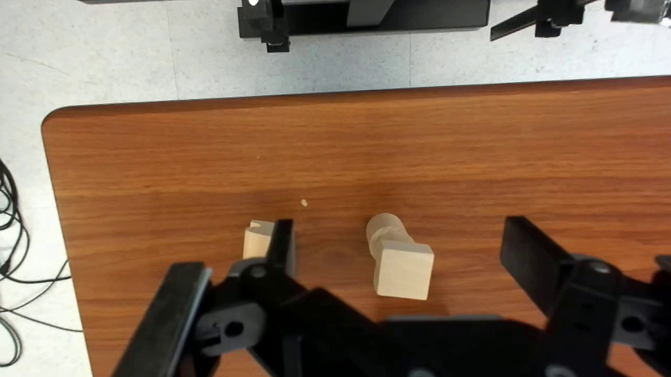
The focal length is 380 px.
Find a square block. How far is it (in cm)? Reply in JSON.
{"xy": [403, 269], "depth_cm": 23.5}
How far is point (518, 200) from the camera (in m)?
0.291
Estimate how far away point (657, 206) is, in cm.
29.1
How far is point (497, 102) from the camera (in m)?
0.276
